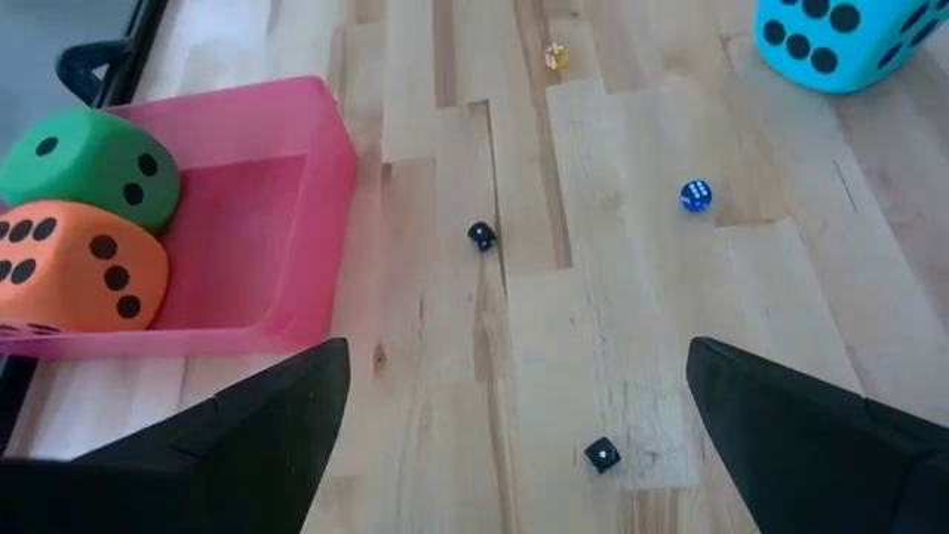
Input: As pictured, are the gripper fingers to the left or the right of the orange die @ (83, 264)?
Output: right
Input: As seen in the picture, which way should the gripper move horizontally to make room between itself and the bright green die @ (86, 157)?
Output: right
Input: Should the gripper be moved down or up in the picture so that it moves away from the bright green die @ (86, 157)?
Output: down
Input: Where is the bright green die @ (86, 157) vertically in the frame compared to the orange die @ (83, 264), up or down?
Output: up
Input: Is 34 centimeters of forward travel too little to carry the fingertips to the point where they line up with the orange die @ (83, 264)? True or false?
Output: false
